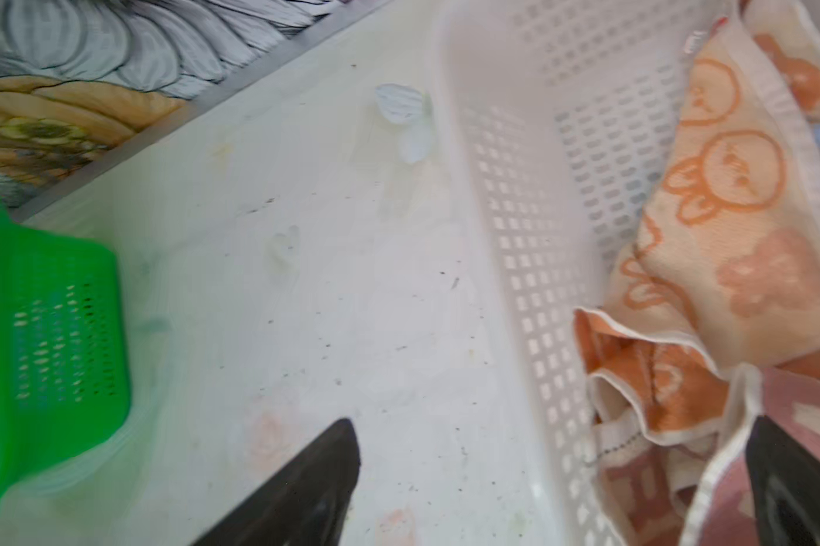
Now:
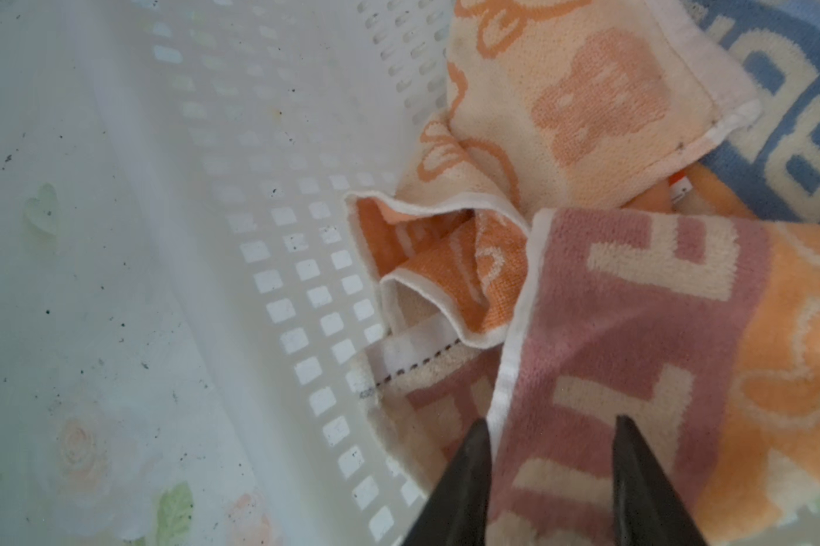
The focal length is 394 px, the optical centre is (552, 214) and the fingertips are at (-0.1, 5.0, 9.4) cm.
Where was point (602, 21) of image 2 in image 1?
[780, 222]
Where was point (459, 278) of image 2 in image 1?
[644, 385]
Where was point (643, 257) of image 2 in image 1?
out of view
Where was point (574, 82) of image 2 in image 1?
[755, 260]
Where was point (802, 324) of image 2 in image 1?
out of view
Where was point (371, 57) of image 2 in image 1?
[572, 189]
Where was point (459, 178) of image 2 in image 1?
[666, 317]
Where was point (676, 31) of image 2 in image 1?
out of view
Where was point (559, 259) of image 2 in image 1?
[773, 410]
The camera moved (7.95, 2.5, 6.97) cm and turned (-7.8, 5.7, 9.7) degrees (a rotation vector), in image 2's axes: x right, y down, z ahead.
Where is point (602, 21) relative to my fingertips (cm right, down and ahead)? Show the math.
In image 1: (780, 222)
Lens distortion: small
Without the rotation = (780, 222) rotated by (7.8, -5.7, -9.7) degrees = (727, 135)
Shift in x = 727 − 602 = 125 px
Pixels from centre = 727 − 552 = 175 px
Depth = (focal length × move right − pixels from centre × move ahead) ÷ shift = (394 × 7.95 − 175 × 6.97) ÷ 125 = (3132.3 − 1219.75) ÷ 125 = 1912.55 ÷ 125 = 15.3 cm
Right of the camera ≈ 1.9 cm
Down from the camera ≈ -7.0 cm
From the fingertips = (right, down, depth) − fingertips = (1.9, -7.0, 15.3) − (-0.1, 5.0, 9.4) = (2.0, -12.0, 5.9) cm
Is that point where the fingertips would close? no
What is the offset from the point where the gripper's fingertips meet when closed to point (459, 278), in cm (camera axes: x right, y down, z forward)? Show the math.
In image 1: (644, 385)
Lens distortion: small
Without the rotation = (644, 385) rotated by (7.8, -5.7, -9.7) degrees = (622, 309)
Shift in x = 622 − 459 = 163 px
Pixels from centre = 622 − 552 = 70 px
Depth = (focal length × move right − pixels from centre × move ahead) ÷ shift = (394 × 7.95 − 70 × 6.97) ÷ 163 = (3132.3 − 487.9) ÷ 163 = 2644.4 ÷ 163 = 16.2 cm
Right of the camera = (x − centre x) × depth ÷ focal length = (459 − 552) × 16.2 ÷ 394 = -3.8 cm
Down from the camera = (y − centre y) × depth ÷ focal length = (278 − 214) × 16.2 ÷ 394 = 2.6 cm
From the fingertips = (right, down, depth) − fingertips = (-3.8, 2.6, 16.2) − (-0.1, 5.0, 9.4) = (-3.7, -2.4, 6.8) cm
Is that point where the fingertips would close? no
